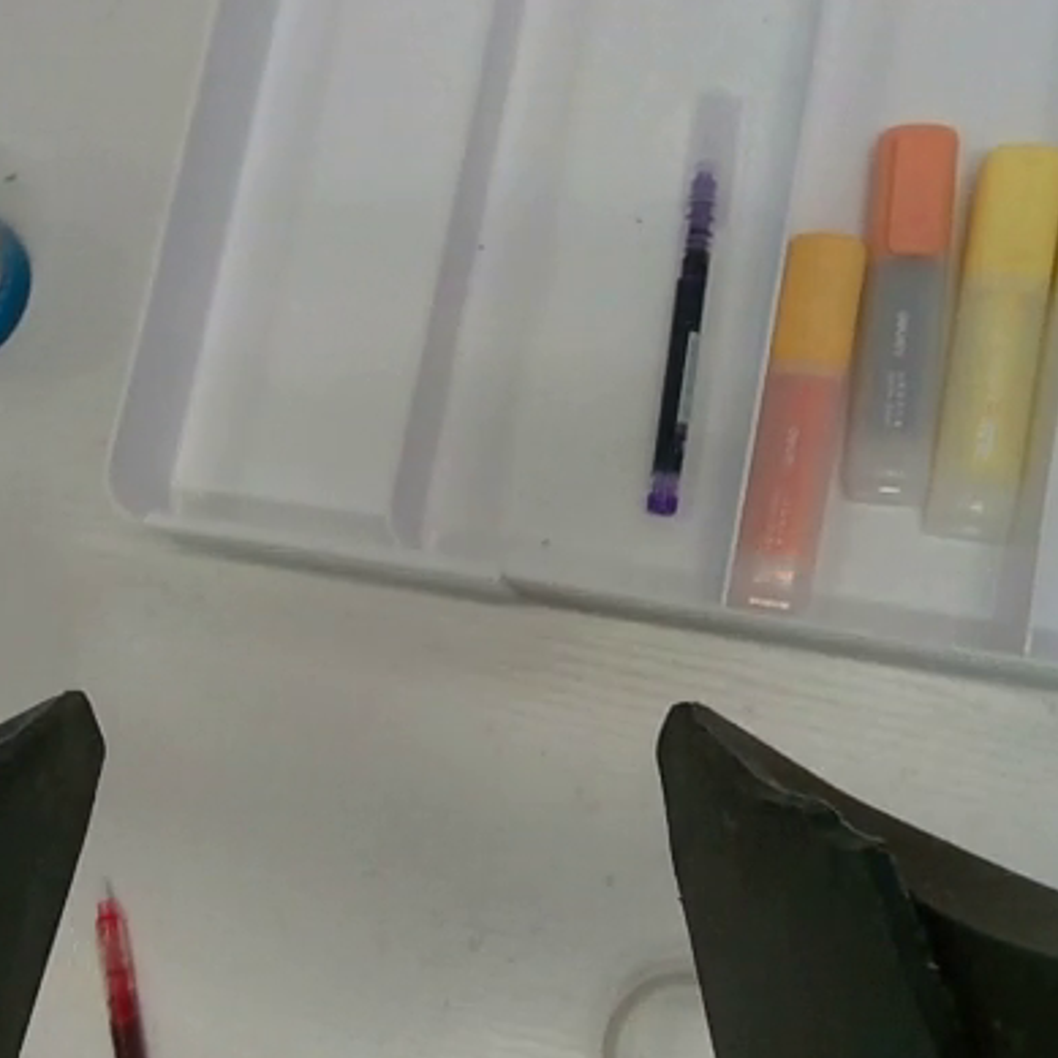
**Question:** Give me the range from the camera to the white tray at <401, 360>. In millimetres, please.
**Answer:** 368 millimetres

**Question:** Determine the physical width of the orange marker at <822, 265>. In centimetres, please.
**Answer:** 2.4 centimetres

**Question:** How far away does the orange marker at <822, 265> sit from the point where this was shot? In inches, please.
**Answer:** 12.6 inches

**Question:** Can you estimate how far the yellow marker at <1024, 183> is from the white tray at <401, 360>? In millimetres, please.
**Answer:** 197 millimetres

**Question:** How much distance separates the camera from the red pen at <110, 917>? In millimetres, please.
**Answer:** 364 millimetres

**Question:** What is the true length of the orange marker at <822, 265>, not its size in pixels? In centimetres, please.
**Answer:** 11.7 centimetres

